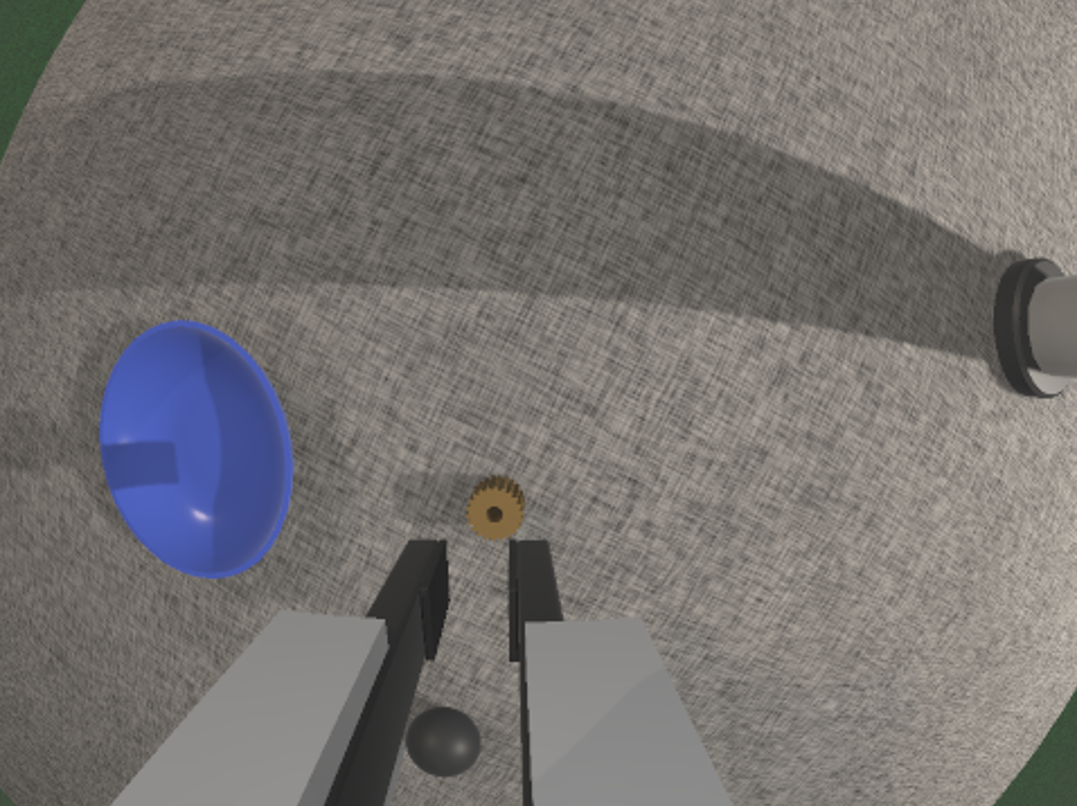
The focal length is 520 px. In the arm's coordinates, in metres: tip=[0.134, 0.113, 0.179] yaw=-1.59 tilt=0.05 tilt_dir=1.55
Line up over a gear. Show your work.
Gear: pixel (501, 498)
Spot straight below the gripper: (501, 492)
Offset right in the picture ≈ 0.000 m
Offset up in the picture ≈ -0.003 m
Picture right, in the arm's axes = (cos(yaw), sin(yaw)) = (cos(-1.59), sin(-1.59)) = (-0.019, -1.000)
Picture up, in the arm's axes = (-sin(yaw), cos(yaw)) = (1.000, -0.019)
Move = offset right × picture right + offset up × picture up = 0.000 × (-0.019, -1.000) + (-0.003) × (1.000, -0.019) = (-0.003, 0.000) m
Goal = tip + move = (0.134, 0.113) + (-0.003, 0.000) = (0.131, 0.113) m
Length of the move = √((-0.003)² + 0.000²) = 0.003 m
Lined up already (within 0.02 m)? 0.003 < 0.02, so yes
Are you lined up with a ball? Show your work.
Ball: pixel (442, 741)
Spot straight below the gripper: (501, 492)
Offset right in the picture ≈ -0.032 m
Offset up in the picture ≈ -0.128 m
Picture right, in the arm's axes = (cos(yaw), sin(yaw)) = (cos(-1.59), sin(-1.59)) = (-0.019, -1.000)
Picture up, in the arm's axes = (-sin(yaw), cos(yaw)) = (1.000, -0.019)
Move = offset right × picture right + offset up × picture up = -0.032 × (-0.019, -1.000) + (-0.128) × (1.000, -0.019) = (-0.127, 0.034) m
Goal = tip + move = (0.134, 0.113) + (-0.127, 0.034) = (0.007, 0.147) m
Length of the move = √((-0.127)² + 0.034²) = 0.131 m
Lined up (within 0.02 m)? 0.131 ≥ 0.02, so no
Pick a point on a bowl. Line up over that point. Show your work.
Bowl: pixel (197, 449)
Spot straight below the gripper: (501, 492)
Offset right in the picture ≈ -0.164 m
Offset up in the picture ≈ 0.011 m
Picture right, in the arm's axes = (cos(yaw), sin(yaw)) = (cos(-1.59), sin(-1.59)) = (-0.019, -1.000)
Picture up, in the arm's axes = (-sin(yaw), cos(yaw)) = (1.000, -0.019)
Move = offset right × picture right + offset up × picture up = -0.164 × (-0.019, -1.000) + 0.011 × (1.000, -0.019) = (0.014, 0.164) m
Goal = tip + move = (0.134, 0.113) + (0.014, 0.164) = (0.148, 0.277) m
Length of the move = √(0.014² + 0.164²) = 0.165 m
Lined up already (within 0.02 m)? 0.165 ≥ 0.02, so no
